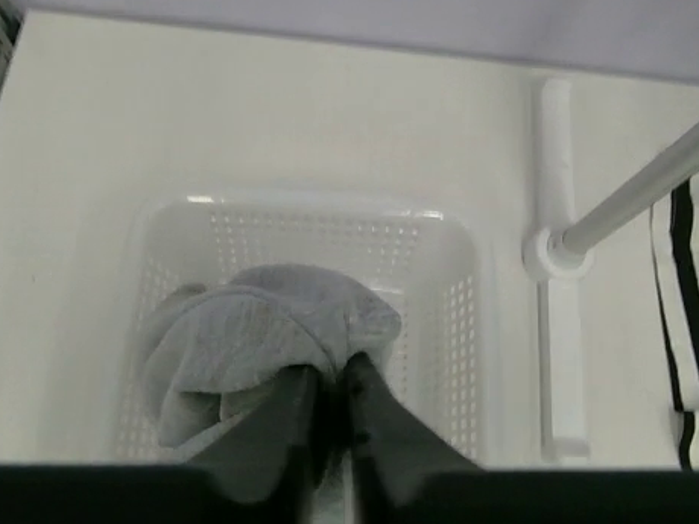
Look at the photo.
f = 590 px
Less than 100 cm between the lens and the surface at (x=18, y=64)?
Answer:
yes
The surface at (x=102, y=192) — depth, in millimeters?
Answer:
547 mm
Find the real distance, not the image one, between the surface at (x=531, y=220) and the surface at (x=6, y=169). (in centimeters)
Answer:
49.3 cm
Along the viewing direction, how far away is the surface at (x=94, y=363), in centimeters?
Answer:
49.2 cm
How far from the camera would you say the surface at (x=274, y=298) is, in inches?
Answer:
5.3 in
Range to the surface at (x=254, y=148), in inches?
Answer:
22.5 in
